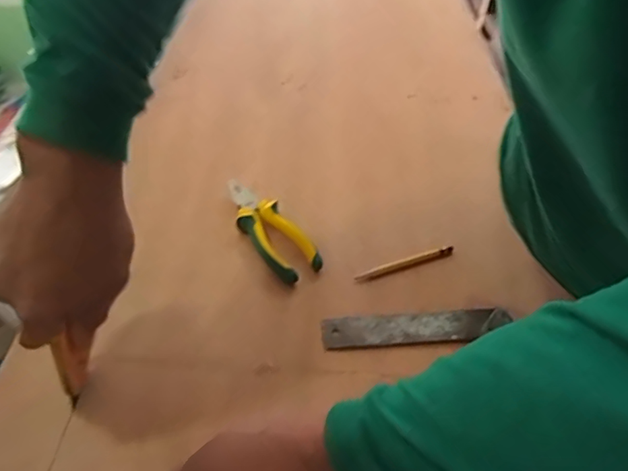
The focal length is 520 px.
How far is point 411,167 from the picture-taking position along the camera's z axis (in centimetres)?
71.7

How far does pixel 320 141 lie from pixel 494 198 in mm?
246

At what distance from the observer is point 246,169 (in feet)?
2.16

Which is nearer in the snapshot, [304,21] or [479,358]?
[479,358]

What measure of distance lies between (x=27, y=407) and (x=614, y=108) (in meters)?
0.45

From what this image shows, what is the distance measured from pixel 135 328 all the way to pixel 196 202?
0.18 meters

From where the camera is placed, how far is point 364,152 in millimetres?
725

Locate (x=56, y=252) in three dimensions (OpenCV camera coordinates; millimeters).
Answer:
(-159, 10, 327)

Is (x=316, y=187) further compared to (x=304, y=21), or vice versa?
(x=304, y=21)

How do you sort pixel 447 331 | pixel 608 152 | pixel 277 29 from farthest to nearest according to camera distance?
1. pixel 277 29
2. pixel 447 331
3. pixel 608 152

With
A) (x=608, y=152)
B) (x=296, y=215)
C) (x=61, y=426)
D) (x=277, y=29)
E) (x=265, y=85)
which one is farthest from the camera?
(x=277, y=29)

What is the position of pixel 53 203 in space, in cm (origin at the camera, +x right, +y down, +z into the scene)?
(-15.7, -1.9, 31.9)

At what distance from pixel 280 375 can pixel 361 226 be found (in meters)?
0.22

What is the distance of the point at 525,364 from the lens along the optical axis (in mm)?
241

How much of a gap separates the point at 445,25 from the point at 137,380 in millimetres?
968

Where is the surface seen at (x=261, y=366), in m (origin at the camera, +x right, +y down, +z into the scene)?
(-0.046, 0.115, 0.462)

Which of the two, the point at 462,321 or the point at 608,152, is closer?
the point at 608,152

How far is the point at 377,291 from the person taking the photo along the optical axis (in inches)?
21.20

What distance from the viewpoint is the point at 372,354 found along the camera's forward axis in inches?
18.91

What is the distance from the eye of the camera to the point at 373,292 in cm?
53.6

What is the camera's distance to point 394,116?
31.52 inches

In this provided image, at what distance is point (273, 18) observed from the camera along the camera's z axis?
0.94 m

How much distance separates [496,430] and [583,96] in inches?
6.23
